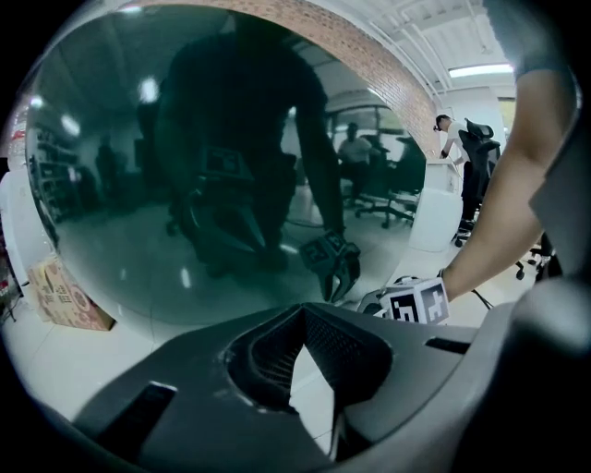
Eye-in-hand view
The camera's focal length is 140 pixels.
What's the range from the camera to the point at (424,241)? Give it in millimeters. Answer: Looks like 832 mm.
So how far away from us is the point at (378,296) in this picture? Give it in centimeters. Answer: 23.3 cm, roughly.
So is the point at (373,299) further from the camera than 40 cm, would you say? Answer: nope
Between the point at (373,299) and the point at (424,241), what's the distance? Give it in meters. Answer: Roughly 0.985 m.
